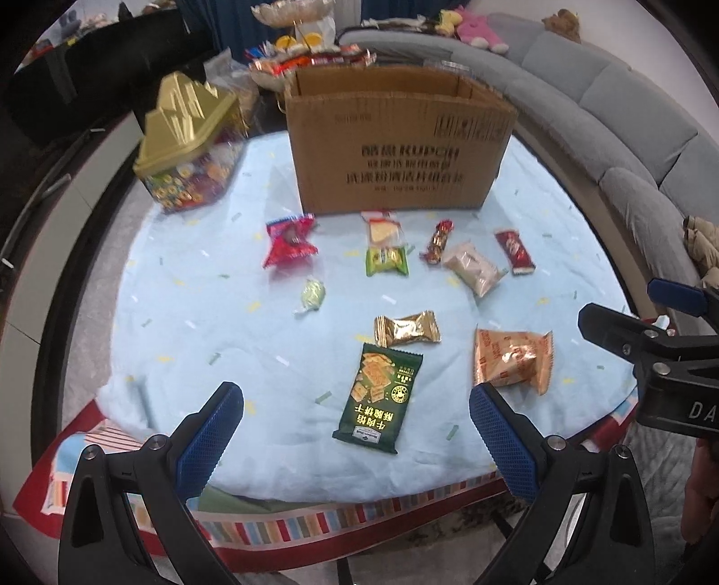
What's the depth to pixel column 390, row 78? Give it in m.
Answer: 0.275 m
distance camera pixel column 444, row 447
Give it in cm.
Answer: 20.1 cm
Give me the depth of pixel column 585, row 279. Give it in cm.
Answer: 28.0 cm
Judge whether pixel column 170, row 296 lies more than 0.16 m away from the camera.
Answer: yes
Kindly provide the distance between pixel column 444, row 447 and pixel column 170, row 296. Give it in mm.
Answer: 326 mm
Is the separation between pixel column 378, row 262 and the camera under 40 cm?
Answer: yes
